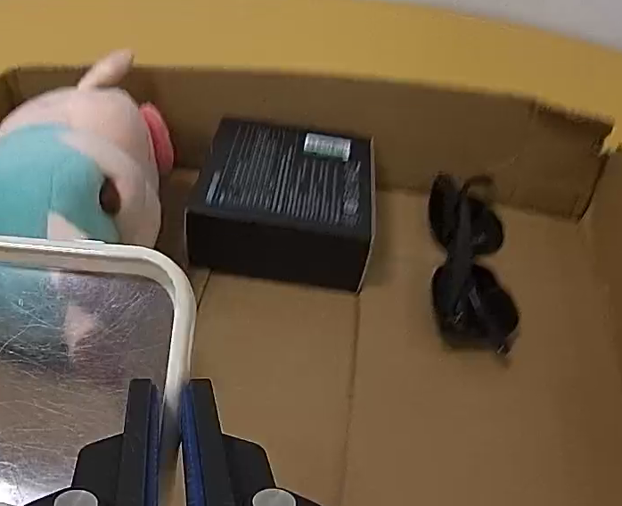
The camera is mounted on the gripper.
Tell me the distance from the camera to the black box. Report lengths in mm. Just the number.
295
